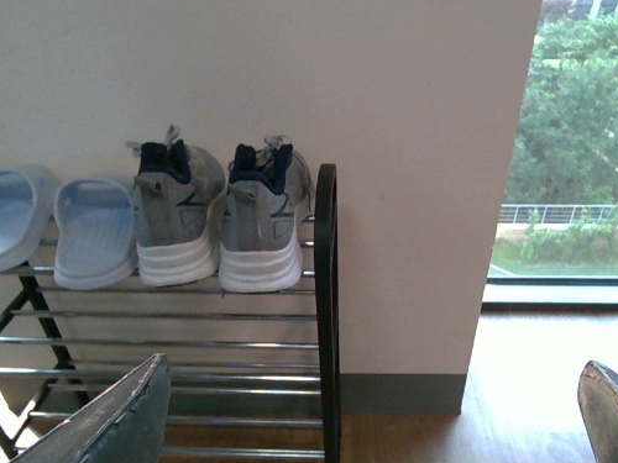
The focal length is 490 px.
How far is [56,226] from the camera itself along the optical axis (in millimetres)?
592

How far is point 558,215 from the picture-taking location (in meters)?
1.053

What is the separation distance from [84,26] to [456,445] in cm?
86.9

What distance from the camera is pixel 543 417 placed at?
0.924 meters

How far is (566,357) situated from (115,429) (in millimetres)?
1189

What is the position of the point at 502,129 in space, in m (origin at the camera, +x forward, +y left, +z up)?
(0.606, -0.240, 0.127)

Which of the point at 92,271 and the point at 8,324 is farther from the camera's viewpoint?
the point at 8,324

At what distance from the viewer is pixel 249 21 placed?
54.1cm

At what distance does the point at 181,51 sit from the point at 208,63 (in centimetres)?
3.1

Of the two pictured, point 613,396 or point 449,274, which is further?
point 449,274

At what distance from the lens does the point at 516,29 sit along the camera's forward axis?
1.803 ft

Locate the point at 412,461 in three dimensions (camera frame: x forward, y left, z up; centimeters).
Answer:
(85.4, -18.6, -41.6)

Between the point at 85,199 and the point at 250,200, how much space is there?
19.5 centimetres

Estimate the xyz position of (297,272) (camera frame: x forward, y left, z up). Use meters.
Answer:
(0.527, 0.012, -0.044)

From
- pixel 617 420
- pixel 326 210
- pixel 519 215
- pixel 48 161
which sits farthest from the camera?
pixel 519 215

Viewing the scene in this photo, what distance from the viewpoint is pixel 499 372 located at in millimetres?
1031

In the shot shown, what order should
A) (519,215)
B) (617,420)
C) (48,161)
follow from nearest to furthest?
(617,420) < (48,161) < (519,215)

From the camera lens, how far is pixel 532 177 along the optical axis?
1006 mm

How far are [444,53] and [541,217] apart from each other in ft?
2.085

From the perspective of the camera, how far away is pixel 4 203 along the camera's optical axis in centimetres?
57.3

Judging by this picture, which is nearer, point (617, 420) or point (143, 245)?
point (617, 420)

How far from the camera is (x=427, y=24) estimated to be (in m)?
0.545

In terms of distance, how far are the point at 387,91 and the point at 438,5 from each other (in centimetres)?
10.3
